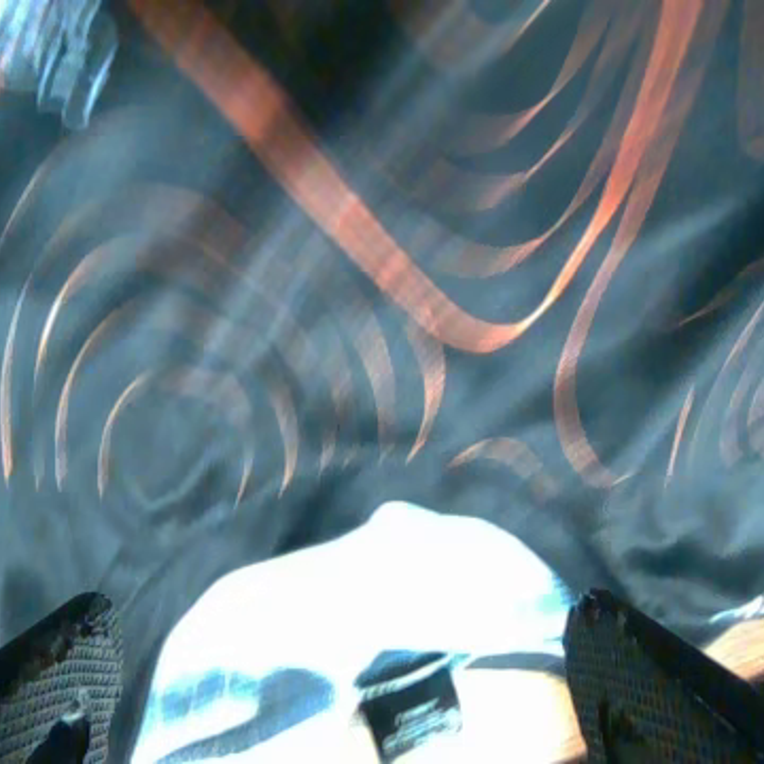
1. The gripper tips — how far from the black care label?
About 6.1 inches
